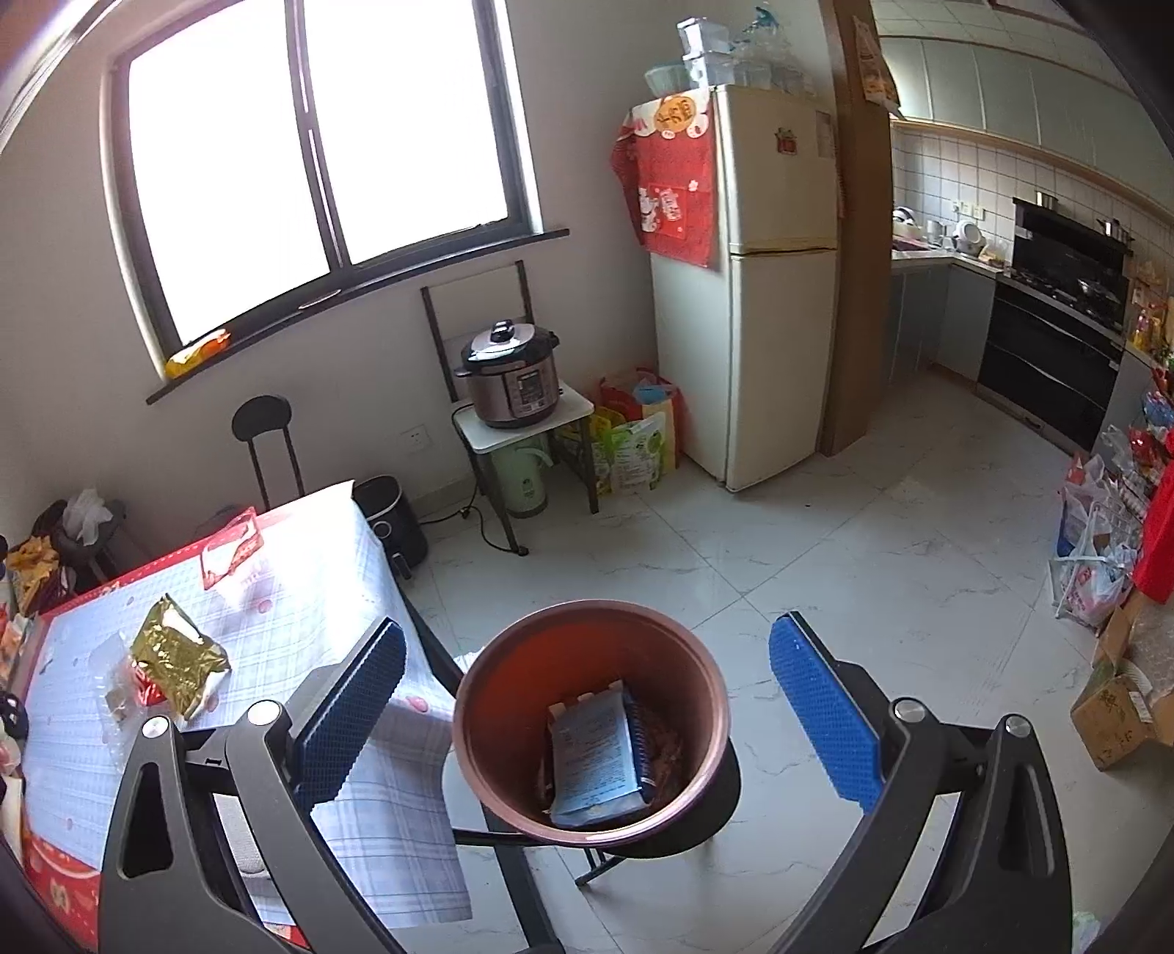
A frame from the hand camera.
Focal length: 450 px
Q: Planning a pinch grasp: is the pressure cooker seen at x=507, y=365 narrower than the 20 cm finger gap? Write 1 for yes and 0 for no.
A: 0
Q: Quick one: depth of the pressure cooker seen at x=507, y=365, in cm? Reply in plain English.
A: Looking through the camera, the pressure cooker seen at x=507, y=365 is about 119.6 cm away.
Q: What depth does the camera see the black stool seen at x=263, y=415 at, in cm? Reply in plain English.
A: Seen from the camera, the black stool seen at x=263, y=415 lies at a depth of 108.5 cm.
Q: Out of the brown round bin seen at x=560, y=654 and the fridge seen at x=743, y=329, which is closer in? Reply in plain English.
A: Weighing the brown round bin seen at x=560, y=654 against the fridge seen at x=743, y=329 for camera distance, the nearer is the brown round bin.
